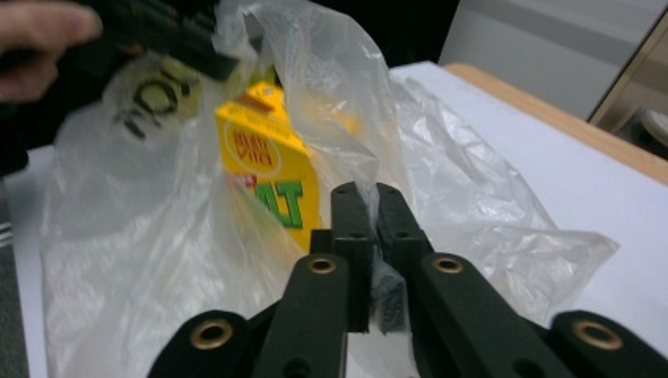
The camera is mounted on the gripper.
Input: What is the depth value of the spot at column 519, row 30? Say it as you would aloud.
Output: one hundred twenty-nine centimetres
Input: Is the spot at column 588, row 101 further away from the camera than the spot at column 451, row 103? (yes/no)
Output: yes
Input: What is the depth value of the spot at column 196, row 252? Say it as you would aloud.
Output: twenty-two centimetres
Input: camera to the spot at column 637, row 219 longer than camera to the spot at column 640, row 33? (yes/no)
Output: no
